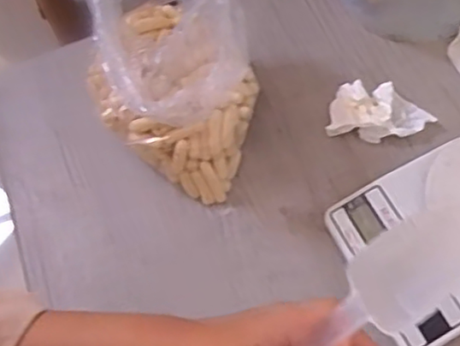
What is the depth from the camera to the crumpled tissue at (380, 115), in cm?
62.4
